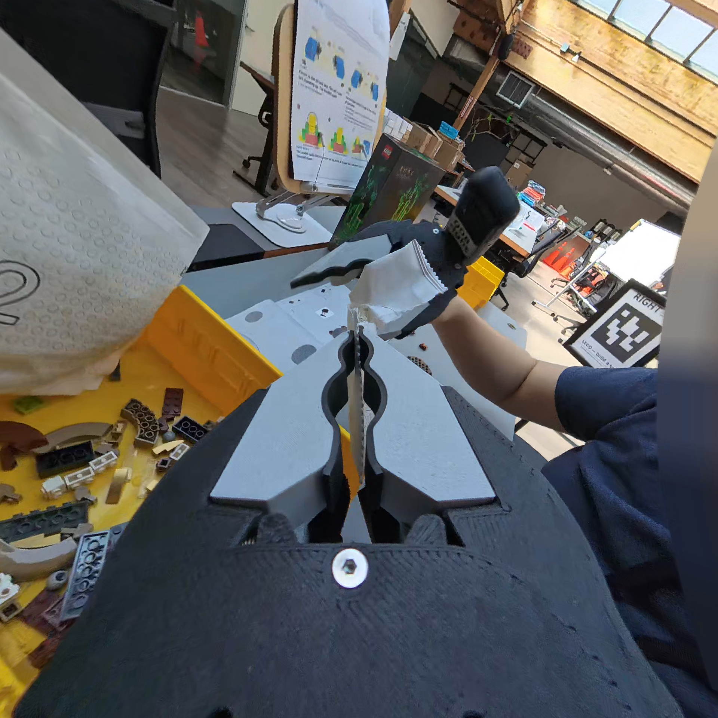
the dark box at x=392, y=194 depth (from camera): 65 cm
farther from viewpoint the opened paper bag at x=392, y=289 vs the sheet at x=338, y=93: the sheet
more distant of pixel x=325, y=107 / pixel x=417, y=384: pixel x=325, y=107
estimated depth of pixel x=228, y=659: 4 cm
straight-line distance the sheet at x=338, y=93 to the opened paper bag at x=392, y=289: 59 cm
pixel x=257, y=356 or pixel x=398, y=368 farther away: pixel x=257, y=356
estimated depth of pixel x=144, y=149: 114 cm
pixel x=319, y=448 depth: 8 cm
